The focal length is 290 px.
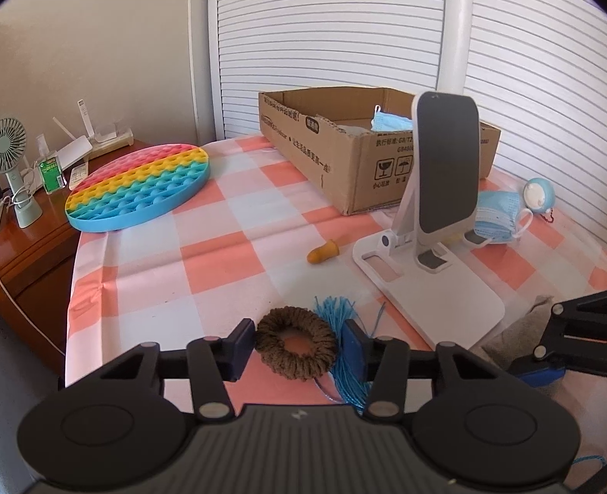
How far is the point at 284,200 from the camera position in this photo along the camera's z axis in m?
0.280

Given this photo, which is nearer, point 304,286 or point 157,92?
point 304,286

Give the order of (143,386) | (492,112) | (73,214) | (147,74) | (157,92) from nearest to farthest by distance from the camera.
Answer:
(143,386) → (73,214) → (492,112) → (147,74) → (157,92)

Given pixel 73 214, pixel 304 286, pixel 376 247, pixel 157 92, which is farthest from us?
pixel 157 92

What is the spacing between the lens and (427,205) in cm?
14.6

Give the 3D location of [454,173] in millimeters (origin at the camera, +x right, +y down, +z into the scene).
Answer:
(88, -43, 148)

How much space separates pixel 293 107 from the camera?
41.5 centimetres

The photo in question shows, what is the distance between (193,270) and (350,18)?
61.7 cm

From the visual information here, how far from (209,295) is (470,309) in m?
0.179

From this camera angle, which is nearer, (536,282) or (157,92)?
(536,282)

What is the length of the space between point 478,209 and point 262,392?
22.7 centimetres

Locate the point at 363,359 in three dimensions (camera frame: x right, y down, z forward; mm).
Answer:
(23, 43, 102)

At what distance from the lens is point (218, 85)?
2.738ft

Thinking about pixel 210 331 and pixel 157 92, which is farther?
pixel 157 92

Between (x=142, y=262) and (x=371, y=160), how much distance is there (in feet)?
0.668

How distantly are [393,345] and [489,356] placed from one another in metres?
0.103

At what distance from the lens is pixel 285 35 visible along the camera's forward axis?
0.596 metres

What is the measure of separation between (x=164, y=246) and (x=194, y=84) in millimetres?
840

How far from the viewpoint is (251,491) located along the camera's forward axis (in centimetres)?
3.6

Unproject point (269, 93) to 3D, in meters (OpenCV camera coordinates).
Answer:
(-0.049, -0.228, 0.382)

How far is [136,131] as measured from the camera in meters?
0.738

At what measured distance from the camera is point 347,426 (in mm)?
53

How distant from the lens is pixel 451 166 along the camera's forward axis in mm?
145
